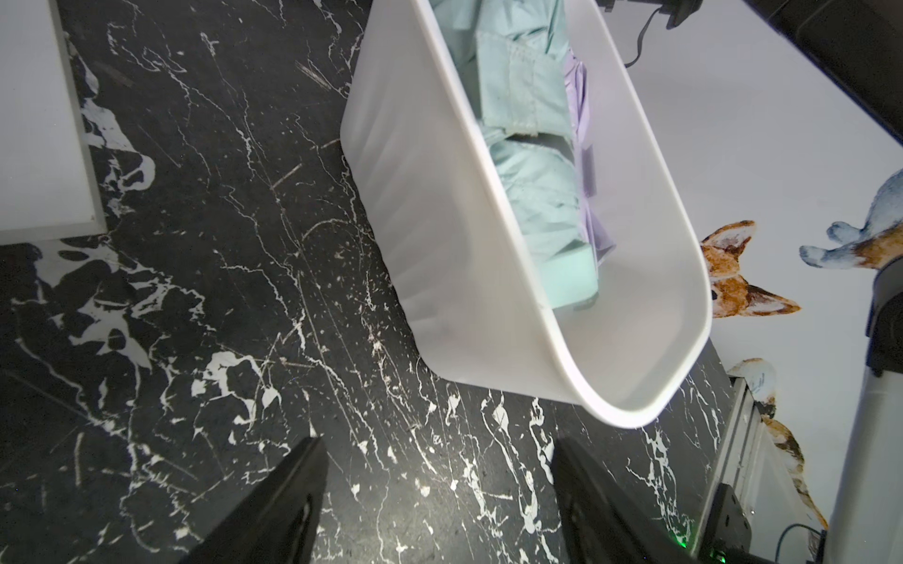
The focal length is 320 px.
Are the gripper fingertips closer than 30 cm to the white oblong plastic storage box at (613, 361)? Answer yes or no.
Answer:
yes
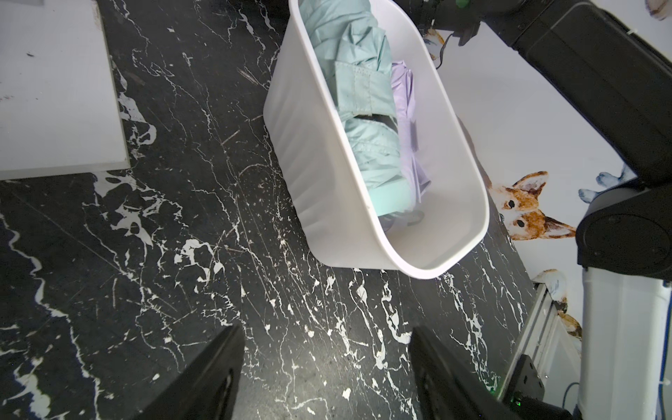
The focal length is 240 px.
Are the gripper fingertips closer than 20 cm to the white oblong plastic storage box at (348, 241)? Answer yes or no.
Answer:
yes
